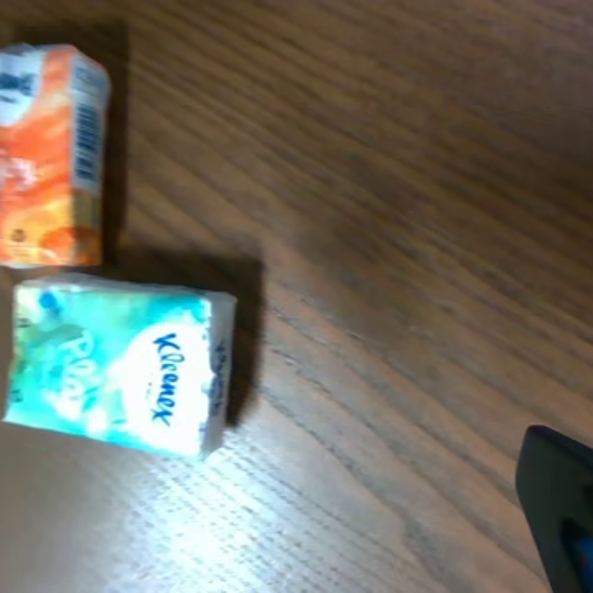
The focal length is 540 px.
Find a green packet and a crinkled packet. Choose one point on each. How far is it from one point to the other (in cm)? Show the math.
Green packet: at (122, 343), depth ≈ 16.6 cm
Crinkled packet: at (27, 91), depth ≈ 18.2 cm
Difference across the image ≈ 9.2 cm
Depth difference = 18.2 - 16.6 = 1.6 cm
Distance = sqrt(difference across the image^2 + depth difference^2) = sqrt(9.2^2 + 1.6^2) = 9.3 cm
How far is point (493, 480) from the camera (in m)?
0.165
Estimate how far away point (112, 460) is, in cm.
20.5
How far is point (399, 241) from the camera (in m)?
0.172
